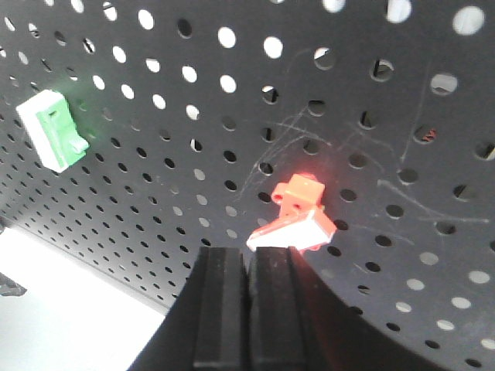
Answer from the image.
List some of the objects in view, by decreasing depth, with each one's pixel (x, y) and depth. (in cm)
green plastic block: [46, 117], 17.9 cm
black perforated board: [188, 111], 16.3 cm
red plastic block: [302, 222], 15.0 cm

